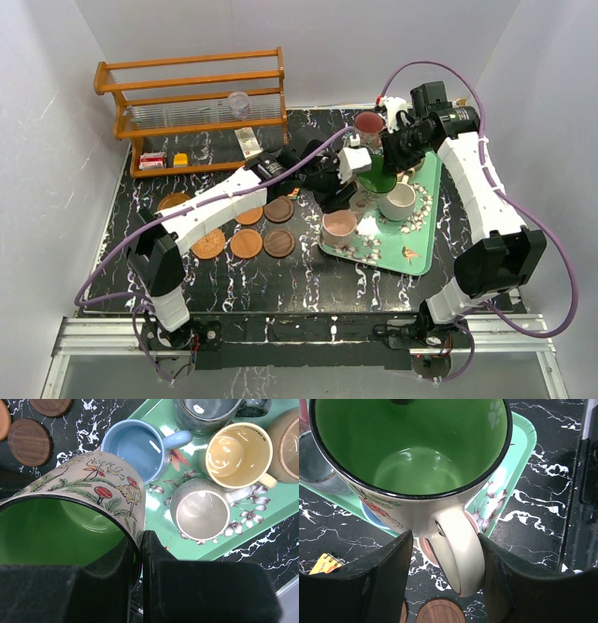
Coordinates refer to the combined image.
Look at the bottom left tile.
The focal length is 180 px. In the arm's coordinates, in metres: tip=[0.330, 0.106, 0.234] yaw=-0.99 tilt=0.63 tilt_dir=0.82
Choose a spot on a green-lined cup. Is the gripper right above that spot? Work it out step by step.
Green-lined cup: at (61, 534)
Where the gripper would land: (161, 492)
Gap right in the image ≈ -0.078 m
Gap up in the image ≈ -0.011 m
Image right, in the arm's axes = (cos(yaw), sin(yaw)) = (cos(-0.99), sin(-0.99)) = (0.549, -0.836)
Image up, in the arm's axes = (-sin(yaw), cos(yaw)) = (0.836, 0.549)
Move = gap right * image right + gap up * image up = -0.078 * (0.549, -0.836) + (-0.011) * (0.836, 0.549) = (-0.052, 0.059) m
Target = tip + move = (0.330, 0.106) + (-0.052, 0.059) = (0.278, 0.165) m
Distance to move = sqrt((-0.052)^2 + 0.059^2) = 0.079 m
Lined up (within 0.02 m)? 0.079 >= 0.02, so no
